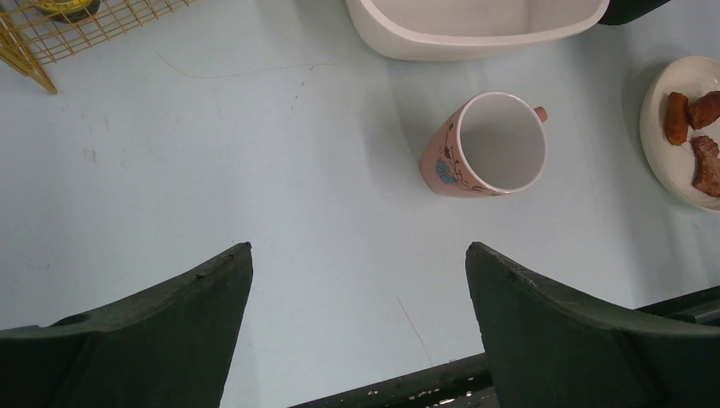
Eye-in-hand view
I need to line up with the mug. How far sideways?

For the mug: 4.8 inches right.

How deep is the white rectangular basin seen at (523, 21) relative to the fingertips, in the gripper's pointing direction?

14.1 inches more.

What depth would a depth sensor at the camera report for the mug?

Somewhere near 13.8 inches.

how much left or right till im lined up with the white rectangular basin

7.6 inches right, roughly.

